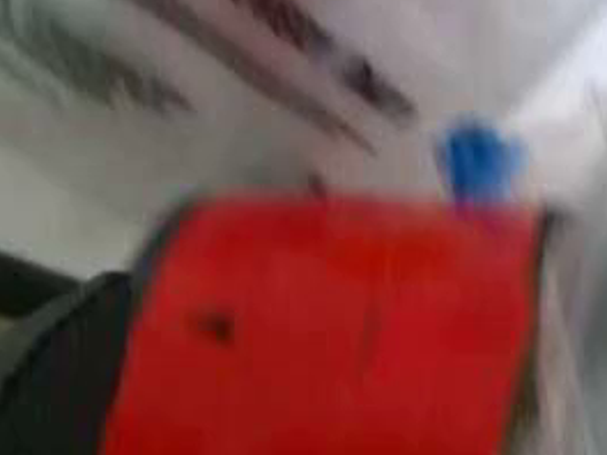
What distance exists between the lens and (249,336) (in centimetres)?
22.4

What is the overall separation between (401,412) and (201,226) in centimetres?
9.6

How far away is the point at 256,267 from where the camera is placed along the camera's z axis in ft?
0.782

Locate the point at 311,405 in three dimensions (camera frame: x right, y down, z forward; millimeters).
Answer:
(3, 37, 207)

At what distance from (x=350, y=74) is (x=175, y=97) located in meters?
0.090

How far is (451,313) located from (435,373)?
0.015 meters

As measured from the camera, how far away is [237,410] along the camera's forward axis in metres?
0.216

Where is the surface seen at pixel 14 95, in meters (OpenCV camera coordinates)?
(-0.125, -0.043, 0.341)

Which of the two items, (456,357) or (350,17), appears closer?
(456,357)

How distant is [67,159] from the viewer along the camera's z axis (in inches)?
14.55

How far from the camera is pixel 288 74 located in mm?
383

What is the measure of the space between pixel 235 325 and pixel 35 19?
16.1 cm

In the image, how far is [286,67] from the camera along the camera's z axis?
1.245 feet

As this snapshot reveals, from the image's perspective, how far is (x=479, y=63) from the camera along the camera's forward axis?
1.350 ft

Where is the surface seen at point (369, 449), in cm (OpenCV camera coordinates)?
(1.8, 4.5, 19.7)

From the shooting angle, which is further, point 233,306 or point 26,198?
point 26,198

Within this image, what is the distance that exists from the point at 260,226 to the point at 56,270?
32.9cm

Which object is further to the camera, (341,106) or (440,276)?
(341,106)

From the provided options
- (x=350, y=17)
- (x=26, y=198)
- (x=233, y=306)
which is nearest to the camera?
(x=233, y=306)

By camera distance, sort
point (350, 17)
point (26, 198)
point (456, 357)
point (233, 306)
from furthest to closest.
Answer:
point (26, 198)
point (350, 17)
point (233, 306)
point (456, 357)

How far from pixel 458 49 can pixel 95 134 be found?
190 millimetres

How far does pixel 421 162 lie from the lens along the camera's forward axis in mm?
448

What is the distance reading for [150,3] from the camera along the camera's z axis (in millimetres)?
339
